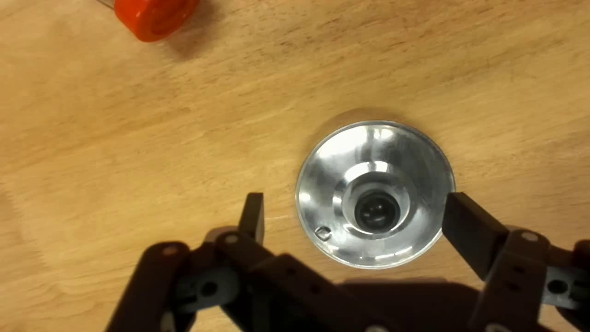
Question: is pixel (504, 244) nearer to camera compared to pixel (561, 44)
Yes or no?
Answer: Yes

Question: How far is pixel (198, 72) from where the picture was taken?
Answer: 20.8 centimeters

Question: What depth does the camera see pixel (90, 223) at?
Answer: 24.3 centimeters

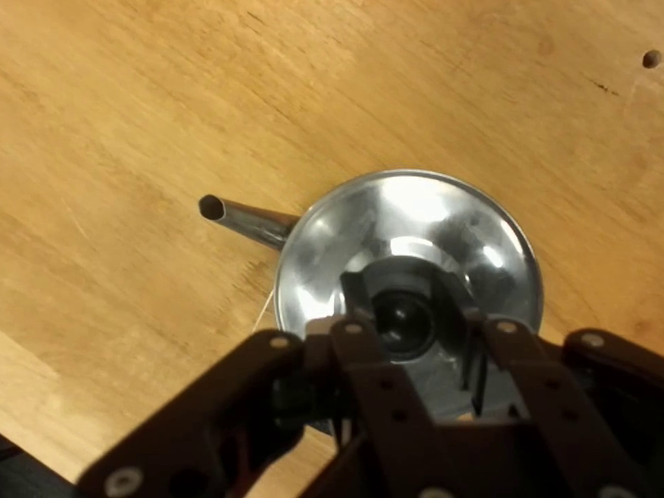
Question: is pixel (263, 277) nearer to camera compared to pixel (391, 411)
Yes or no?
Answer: No

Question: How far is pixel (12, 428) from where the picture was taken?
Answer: 36.4 centimeters

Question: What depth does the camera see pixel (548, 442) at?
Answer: 8.5 centimeters

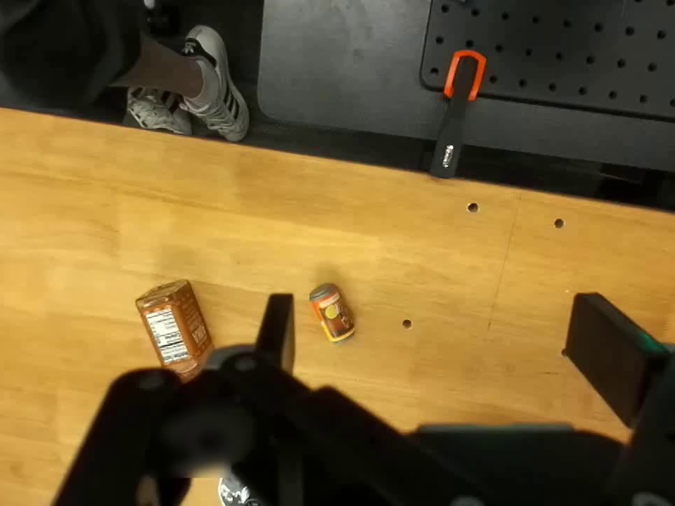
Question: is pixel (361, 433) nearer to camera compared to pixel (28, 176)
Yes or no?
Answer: Yes

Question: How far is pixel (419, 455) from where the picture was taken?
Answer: 7.7 centimeters

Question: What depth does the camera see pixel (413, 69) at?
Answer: 46.5 centimeters

